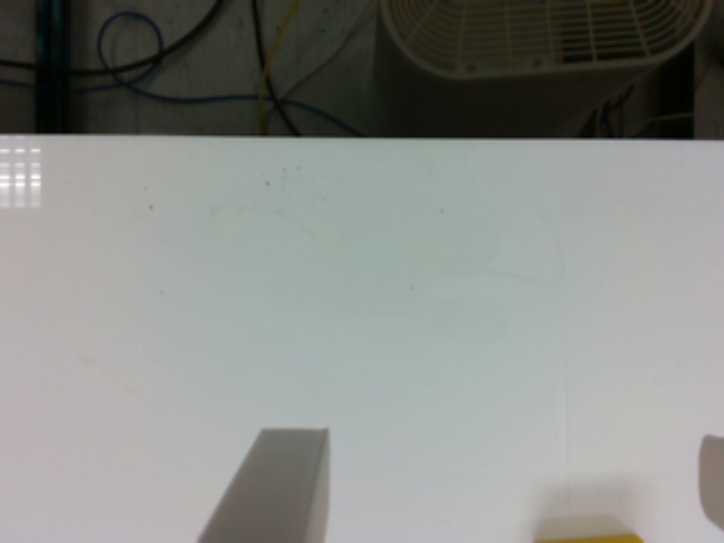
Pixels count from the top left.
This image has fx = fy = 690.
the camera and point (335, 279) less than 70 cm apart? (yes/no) yes
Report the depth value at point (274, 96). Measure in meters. ~1.366 m
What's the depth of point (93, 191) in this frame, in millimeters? ~362 mm
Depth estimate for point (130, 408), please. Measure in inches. ~13.8 in
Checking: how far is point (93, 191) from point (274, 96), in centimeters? ~104.9 cm
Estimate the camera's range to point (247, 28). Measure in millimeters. ~1373 mm
